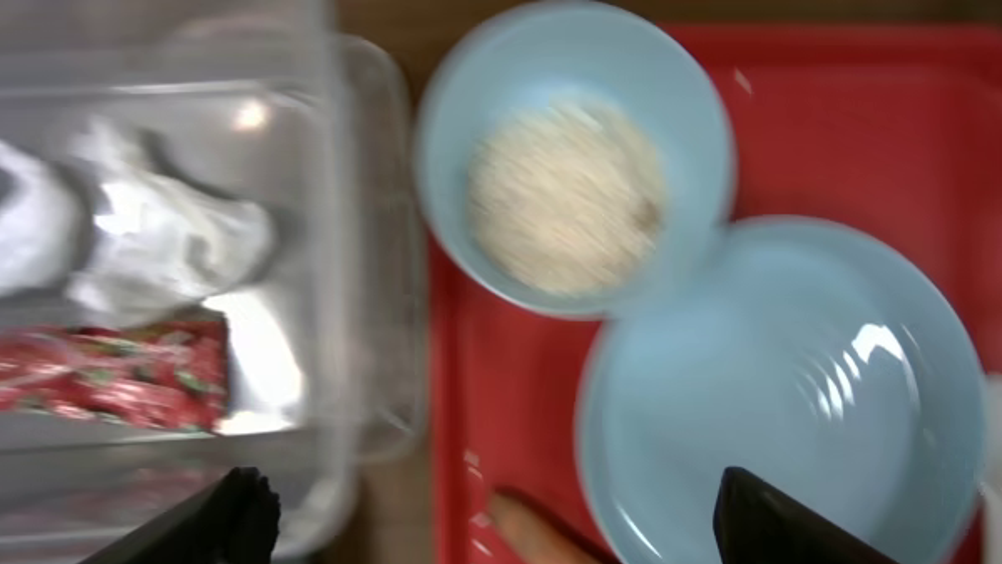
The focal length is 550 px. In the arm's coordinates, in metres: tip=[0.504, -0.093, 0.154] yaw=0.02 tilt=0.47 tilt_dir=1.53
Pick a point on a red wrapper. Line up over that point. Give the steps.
Red wrapper: pixel (139, 377)
Going straight down, the gripper lands at: (482, 380)
Gap right in the picture ≈ -0.149 m
Gap up in the picture ≈ 0.002 m
Picture right, in the arm's axes = (cos(yaw), sin(yaw)) = (cos(0.02), sin(0.02)) = (1.000, 0.020)
Picture up, in the arm's axes = (-sin(yaw), cos(yaw)) = (-0.020, 1.000)
Move = gap right * picture right + gap up * picture up = -0.149 * (1.000, 0.020) + 0.002 * (-0.020, 1.000) = (-0.149, -0.001) m
Goal = tip + move = (0.504, -0.093) + (-0.149, -0.001) = (0.355, -0.094) m
Distance to move = sqrt((-0.149)^2 + (-0.001)^2) = 0.149 m
Lined up before moving (within 0.02 m)? 0.149 >= 0.02, so no
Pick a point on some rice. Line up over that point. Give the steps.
Rice: pixel (567, 186)
Going straight down, the gripper lands at: (482, 380)
Gap right in the picture ≈ 0.037 m
Gap up in the picture ≈ 0.088 m
Picture right, in the arm's axes = (cos(yaw), sin(yaw)) = (cos(0.02), sin(0.02)) = (1.000, 0.020)
Picture up, in the arm's axes = (-sin(yaw), cos(yaw)) = (-0.020, 1.000)
Move = gap right * picture right + gap up * picture up = 0.037 * (1.000, 0.020) + 0.088 * (-0.020, 1.000) = (0.035, 0.089) m
Goal = tip + move = (0.504, -0.093) + (0.035, 0.089) = (0.539, -0.004) m
Distance to move = sqrt(0.035^2 + 0.089^2) = 0.096 m
Lined up before moving (within 0.02 m)? 0.096 >= 0.02, so no
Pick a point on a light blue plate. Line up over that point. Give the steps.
Light blue plate: pixel (798, 377)
Going straight down, the gripper lands at: (482, 380)
Gap right in the picture ≈ 0.150 m
Gap up in the picture ≈ 0.002 m
Picture right, in the arm's axes = (cos(yaw), sin(yaw)) = (cos(0.02), sin(0.02)) = (1.000, 0.020)
Picture up, in the arm's axes = (-sin(yaw), cos(yaw)) = (-0.020, 1.000)
Move = gap right * picture right + gap up * picture up = 0.150 * (1.000, 0.020) + 0.002 * (-0.020, 1.000) = (0.150, 0.005) m
Goal = tip + move = (0.504, -0.093) + (0.150, 0.005) = (0.654, -0.088) m
Distance to move = sqrt(0.150^2 + 0.005^2) = 0.150 m
Lined up before moving (within 0.02 m)? 0.150 >= 0.02, so no
